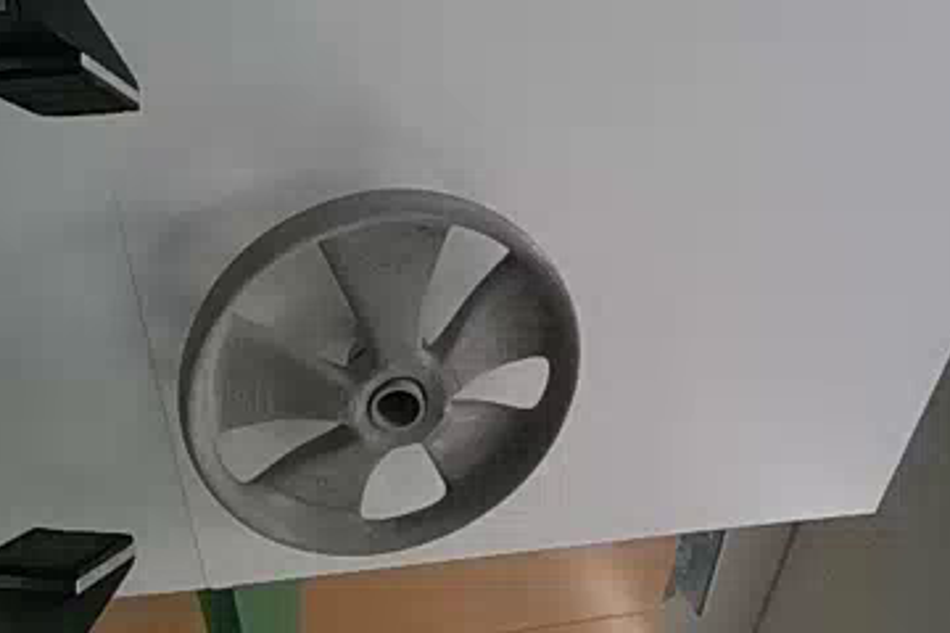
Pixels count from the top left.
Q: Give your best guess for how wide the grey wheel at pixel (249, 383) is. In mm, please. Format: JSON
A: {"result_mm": 270}
